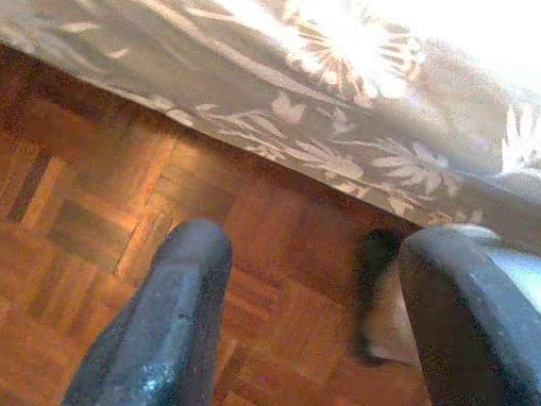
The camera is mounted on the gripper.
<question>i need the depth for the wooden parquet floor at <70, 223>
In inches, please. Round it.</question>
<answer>The depth is 29 inches.</answer>
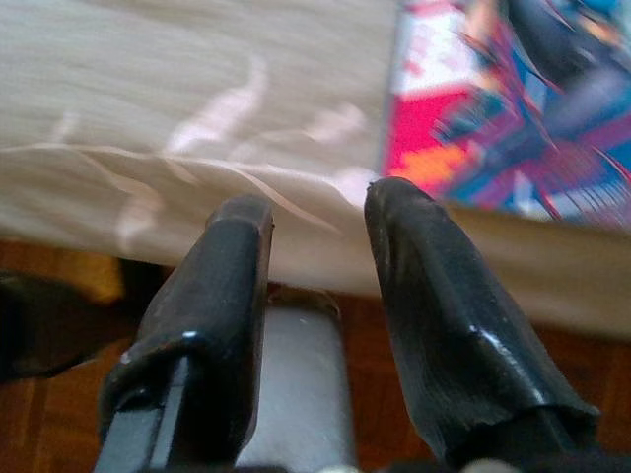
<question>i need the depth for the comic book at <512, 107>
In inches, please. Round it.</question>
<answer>The depth is 7 inches.</answer>
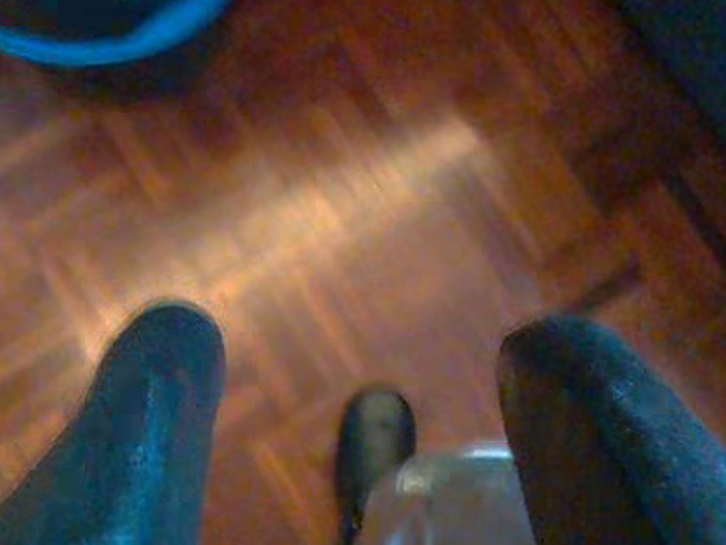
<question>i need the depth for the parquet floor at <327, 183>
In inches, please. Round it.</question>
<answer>The depth is 27 inches.</answer>
